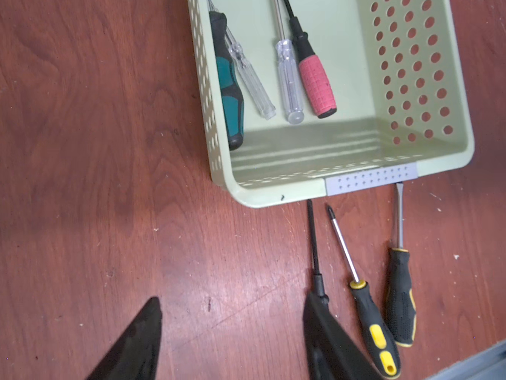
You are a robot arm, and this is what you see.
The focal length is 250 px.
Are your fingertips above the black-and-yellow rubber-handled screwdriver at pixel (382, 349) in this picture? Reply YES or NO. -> YES
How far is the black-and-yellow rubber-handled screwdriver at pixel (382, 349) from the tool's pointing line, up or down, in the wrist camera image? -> down: 16.6 cm
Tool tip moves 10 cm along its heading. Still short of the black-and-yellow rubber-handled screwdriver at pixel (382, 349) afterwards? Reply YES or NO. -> NO
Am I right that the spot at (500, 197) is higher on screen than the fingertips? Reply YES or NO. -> YES
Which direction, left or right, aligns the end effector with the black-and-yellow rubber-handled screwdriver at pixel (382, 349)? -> right
